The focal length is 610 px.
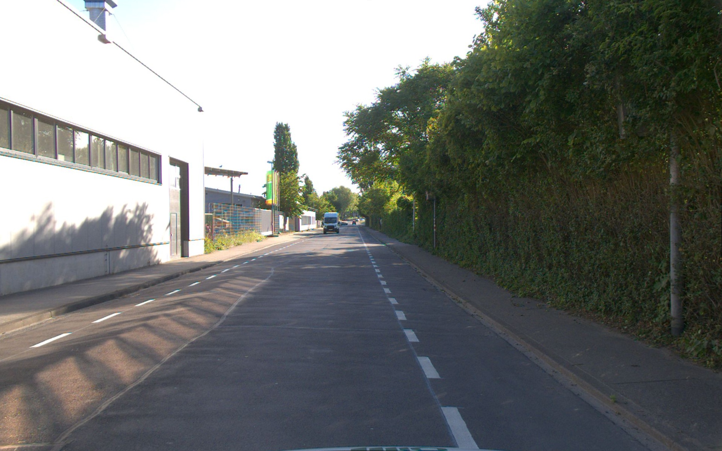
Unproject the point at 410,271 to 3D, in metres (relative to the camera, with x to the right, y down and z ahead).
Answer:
(1.30, 1.44, 18.35)

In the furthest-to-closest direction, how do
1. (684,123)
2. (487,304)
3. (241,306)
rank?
(487,304) → (241,306) → (684,123)

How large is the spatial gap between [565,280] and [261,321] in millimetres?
5799

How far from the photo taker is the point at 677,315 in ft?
24.9

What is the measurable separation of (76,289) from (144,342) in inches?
330

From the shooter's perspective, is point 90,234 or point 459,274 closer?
point 459,274

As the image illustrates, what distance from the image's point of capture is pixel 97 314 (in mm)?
10723

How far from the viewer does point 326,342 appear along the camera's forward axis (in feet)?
24.6

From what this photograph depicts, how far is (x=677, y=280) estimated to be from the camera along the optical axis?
24.8 ft

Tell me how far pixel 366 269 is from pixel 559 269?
761 centimetres

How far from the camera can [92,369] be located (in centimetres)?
632

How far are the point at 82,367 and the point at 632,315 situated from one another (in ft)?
23.1

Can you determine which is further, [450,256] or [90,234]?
[450,256]

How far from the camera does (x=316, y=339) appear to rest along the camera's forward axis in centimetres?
752

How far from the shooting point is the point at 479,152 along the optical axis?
12003mm

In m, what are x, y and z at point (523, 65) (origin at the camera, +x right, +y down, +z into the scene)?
(2.12, -2.02, 8.23)

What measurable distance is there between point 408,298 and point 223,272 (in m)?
8.44

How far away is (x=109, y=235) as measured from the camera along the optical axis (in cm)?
1932

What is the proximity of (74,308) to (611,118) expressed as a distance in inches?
419

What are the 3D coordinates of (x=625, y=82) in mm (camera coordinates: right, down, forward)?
(3305, -1700, 7744)

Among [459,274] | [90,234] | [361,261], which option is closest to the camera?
[459,274]

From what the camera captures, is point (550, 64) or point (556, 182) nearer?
point (550, 64)

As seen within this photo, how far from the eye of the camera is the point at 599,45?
268 inches
